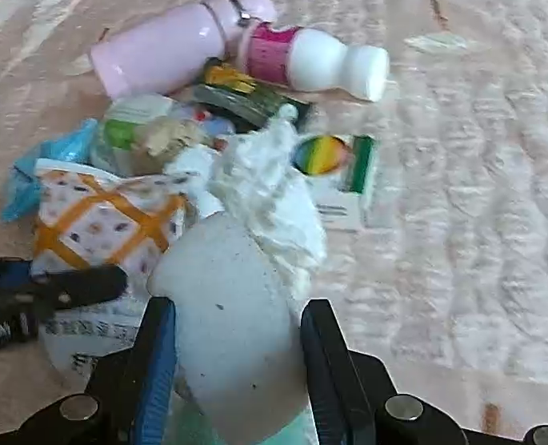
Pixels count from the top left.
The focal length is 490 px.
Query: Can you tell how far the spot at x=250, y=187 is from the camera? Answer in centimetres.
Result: 25.0 centimetres.
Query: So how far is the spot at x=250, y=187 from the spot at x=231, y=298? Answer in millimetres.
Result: 139 millimetres.
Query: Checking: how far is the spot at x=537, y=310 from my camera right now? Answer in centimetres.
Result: 22.0 centimetres.
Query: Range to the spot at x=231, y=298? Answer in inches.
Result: 4.5 inches.
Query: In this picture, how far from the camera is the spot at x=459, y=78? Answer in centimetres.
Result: 34.6 centimetres.
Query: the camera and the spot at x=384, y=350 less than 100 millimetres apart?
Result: Nope.
